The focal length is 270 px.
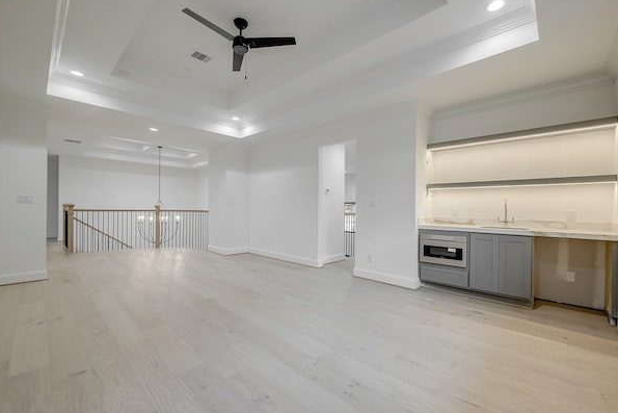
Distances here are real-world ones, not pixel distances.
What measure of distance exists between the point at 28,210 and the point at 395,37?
562cm

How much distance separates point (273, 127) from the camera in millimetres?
5188

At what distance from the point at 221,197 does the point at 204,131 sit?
1703mm

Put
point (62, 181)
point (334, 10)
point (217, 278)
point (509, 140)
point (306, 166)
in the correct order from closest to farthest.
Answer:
point (334, 10), point (509, 140), point (217, 278), point (306, 166), point (62, 181)

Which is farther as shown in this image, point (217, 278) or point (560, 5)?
point (217, 278)

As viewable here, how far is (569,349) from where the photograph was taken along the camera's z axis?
2.17 meters

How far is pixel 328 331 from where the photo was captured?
2.50 metres

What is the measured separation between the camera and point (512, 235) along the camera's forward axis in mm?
3108

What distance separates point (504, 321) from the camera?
106 inches

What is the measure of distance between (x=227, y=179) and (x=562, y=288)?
6.28m

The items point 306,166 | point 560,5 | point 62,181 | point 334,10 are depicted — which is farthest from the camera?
point 62,181

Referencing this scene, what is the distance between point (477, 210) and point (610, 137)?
1585mm

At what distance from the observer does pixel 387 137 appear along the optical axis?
4078 mm

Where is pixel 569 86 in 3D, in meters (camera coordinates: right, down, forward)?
(3.11, -1.42, 3.09)

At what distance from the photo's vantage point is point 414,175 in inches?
149

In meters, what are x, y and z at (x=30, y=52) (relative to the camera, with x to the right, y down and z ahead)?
(-2.78, -1.54, 2.79)

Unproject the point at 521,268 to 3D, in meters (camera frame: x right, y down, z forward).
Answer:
(2.50, 0.73, 3.03)

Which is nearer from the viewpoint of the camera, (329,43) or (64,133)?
(329,43)

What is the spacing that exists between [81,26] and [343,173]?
4.35 m

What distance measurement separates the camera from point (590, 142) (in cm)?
308

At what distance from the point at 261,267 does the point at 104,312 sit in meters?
2.55

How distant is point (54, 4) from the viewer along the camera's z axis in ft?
7.12

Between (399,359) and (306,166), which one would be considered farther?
(306,166)
